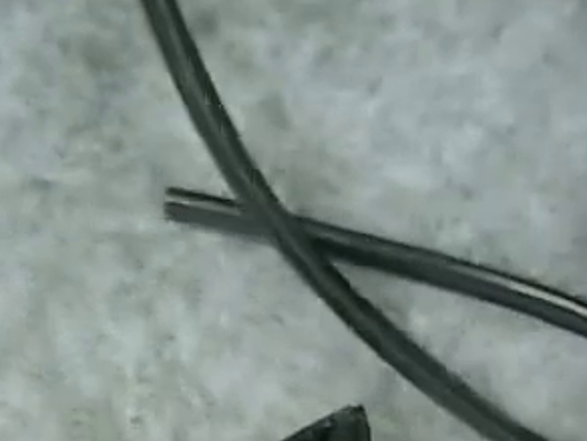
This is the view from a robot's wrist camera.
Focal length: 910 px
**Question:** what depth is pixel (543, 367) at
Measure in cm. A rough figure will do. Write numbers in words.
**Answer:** thirteen centimetres

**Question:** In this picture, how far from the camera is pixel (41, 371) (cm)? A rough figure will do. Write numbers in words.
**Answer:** fifteen centimetres

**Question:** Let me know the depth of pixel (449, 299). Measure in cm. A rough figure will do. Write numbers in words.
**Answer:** thirteen centimetres

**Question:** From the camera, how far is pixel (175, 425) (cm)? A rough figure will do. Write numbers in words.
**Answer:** fifteen centimetres

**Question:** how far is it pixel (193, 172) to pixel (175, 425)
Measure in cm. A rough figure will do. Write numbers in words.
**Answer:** four centimetres

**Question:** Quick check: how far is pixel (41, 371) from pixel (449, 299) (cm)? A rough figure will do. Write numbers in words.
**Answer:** six centimetres

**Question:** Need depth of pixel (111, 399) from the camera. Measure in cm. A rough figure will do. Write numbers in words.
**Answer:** fifteen centimetres

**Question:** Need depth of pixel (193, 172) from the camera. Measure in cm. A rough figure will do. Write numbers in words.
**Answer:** thirteen centimetres

